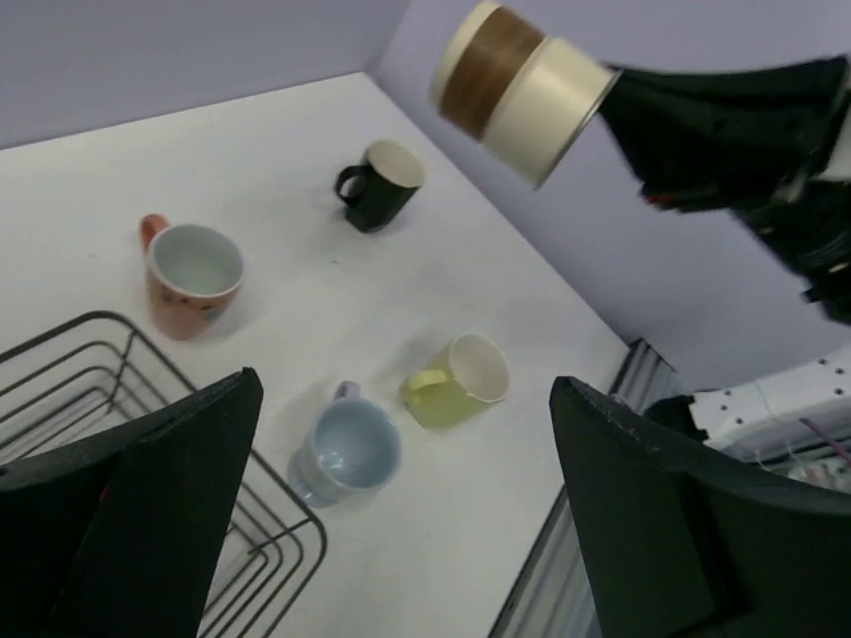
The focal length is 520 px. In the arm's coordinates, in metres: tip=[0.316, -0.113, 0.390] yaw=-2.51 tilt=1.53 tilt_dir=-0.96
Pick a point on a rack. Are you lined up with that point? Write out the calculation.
Rack: at (89, 375)
Spot straight below the gripper: (194, 586)
Error right in the picture ~ -0.132 m
Error up in the picture ~ 0.156 m
Picture right, in the arm's axes = (cos(yaw), sin(yaw)) = (cos(-2.51), sin(-2.51)) = (-0.807, -0.590)
Picture up, in the arm's axes = (-sin(yaw), cos(yaw)) = (0.590, -0.807)
Move = error right * picture right + error up * picture up = -0.132 * (-0.807, -0.590) + 0.156 * (0.590, -0.807) = (0.199, -0.048) m
Target = tip + move = (0.316, -0.113) + (0.199, -0.048) = (0.515, -0.161) m
Length of the move = sqrt(0.199**2 + (-0.048)**2) = 0.205 m
Lined up (within 0.02 m)? 0.205 >= 0.02, so no
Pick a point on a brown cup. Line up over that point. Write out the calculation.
Brown cup: at (196, 269)
Spot straight below the gripper: (194, 586)
Error right in the picture ~ -0.077 m
Error up in the picture ~ 0.262 m
Picture right, in the arm's axes = (cos(yaw), sin(yaw)) = (cos(-2.51), sin(-2.51)) = (-0.807, -0.590)
Picture up, in the arm's axes = (-sin(yaw), cos(yaw)) = (0.590, -0.807)
Move = error right * picture right + error up * picture up = -0.077 * (-0.807, -0.590) + 0.262 * (0.590, -0.807) = (0.217, -0.166) m
Target = tip + move = (0.316, -0.113) + (0.217, -0.166) = (0.533, -0.279) m
Length of the move = sqrt(0.217**2 + (-0.166)**2) = 0.273 m
Lined up already (within 0.02 m)? 0.273 >= 0.02, so no
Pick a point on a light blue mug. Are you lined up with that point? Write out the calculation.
Light blue mug: at (350, 455)
Spot straight below the gripper: (194, 586)
Error right in the picture ~ 0.112 m
Error up in the picture ~ 0.125 m
Picture right, in the arm's axes = (cos(yaw), sin(yaw)) = (cos(-2.51), sin(-2.51)) = (-0.807, -0.590)
Picture up, in the arm's axes = (-sin(yaw), cos(yaw)) = (0.590, -0.807)
Move = error right * picture right + error up * picture up = 0.112 * (-0.807, -0.590) + 0.125 * (0.590, -0.807) = (-0.017, -0.167) m
Target = tip + move = (0.316, -0.113) + (-0.017, -0.167) = (0.299, -0.280) m
Length of the move = sqrt((-0.017)**2 + (-0.167)**2) = 0.168 m
Lined up (within 0.02 m)? 0.168 >= 0.02, so no
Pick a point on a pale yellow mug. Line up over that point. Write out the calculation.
Pale yellow mug: at (466, 379)
Spot straight below the gripper: (194, 586)
Error right in the picture ~ 0.210 m
Error up in the picture ~ 0.209 m
Picture right, in the arm's axes = (cos(yaw), sin(yaw)) = (cos(-2.51), sin(-2.51)) = (-0.807, -0.590)
Picture up, in the arm's axes = (-sin(yaw), cos(yaw)) = (0.590, -0.807)
Move = error right * picture right + error up * picture up = 0.210 * (-0.807, -0.590) + 0.209 * (0.590, -0.807) = (-0.046, -0.293) m
Target = tip + move = (0.316, -0.113) + (-0.046, -0.293) = (0.270, -0.406) m
Length of the move = sqrt((-0.046)**2 + (-0.293)**2) = 0.297 m
Lined up already (within 0.02 m)? 0.297 >= 0.02, so no
